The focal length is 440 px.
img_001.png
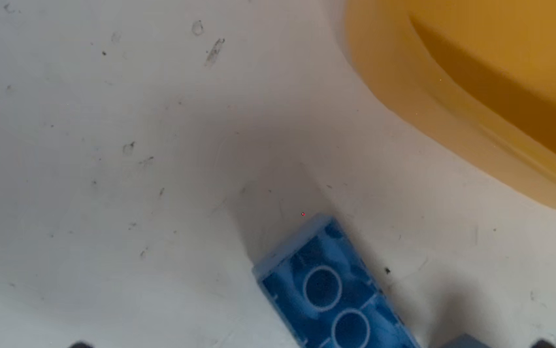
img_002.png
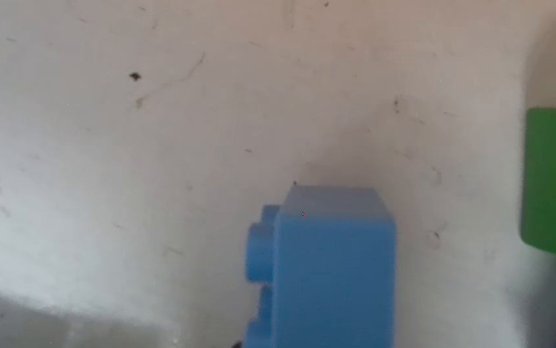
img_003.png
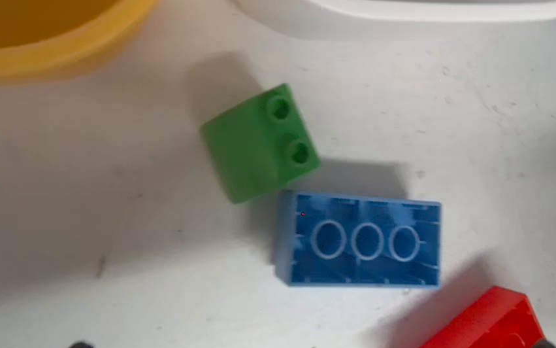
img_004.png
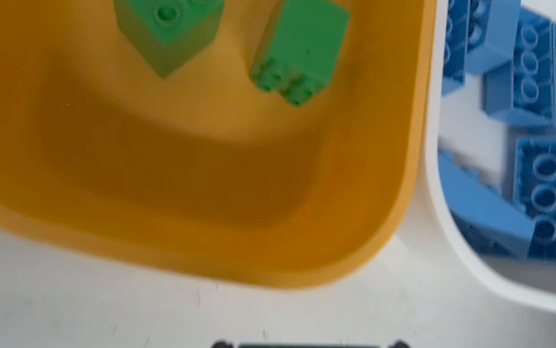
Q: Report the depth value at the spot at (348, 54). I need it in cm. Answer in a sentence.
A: Its depth is about 22.8 cm.
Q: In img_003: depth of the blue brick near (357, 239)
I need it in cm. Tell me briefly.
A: Roughly 18.0 cm from the viewpoint.
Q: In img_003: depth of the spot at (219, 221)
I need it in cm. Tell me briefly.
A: About 18.1 cm from the camera.
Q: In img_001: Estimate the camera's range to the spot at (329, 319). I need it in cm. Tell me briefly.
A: About 15.1 cm.
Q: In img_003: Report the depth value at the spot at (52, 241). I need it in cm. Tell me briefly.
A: Around 16.6 cm.
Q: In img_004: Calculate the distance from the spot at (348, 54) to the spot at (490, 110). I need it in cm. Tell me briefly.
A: Straight line: 9.0 cm.
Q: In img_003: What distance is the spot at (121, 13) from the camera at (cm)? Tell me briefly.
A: 10.8 cm or so.
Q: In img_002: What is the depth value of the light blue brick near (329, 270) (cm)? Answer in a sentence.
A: It's roughly 7.2 cm from the lens.
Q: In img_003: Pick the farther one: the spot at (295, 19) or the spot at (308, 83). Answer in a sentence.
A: It's the spot at (308, 83).
